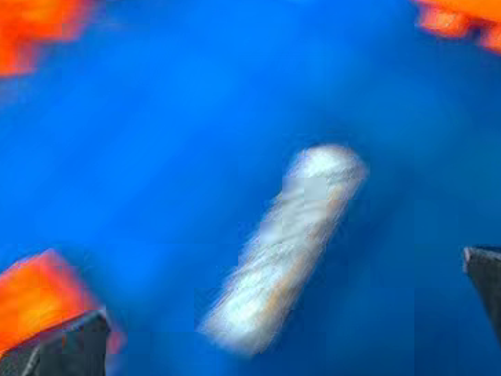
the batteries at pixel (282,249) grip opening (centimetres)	2.0
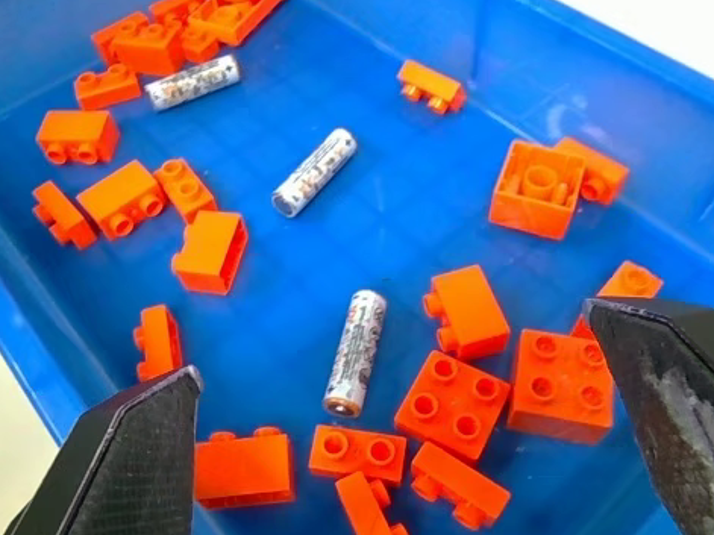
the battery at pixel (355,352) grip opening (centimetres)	1.3
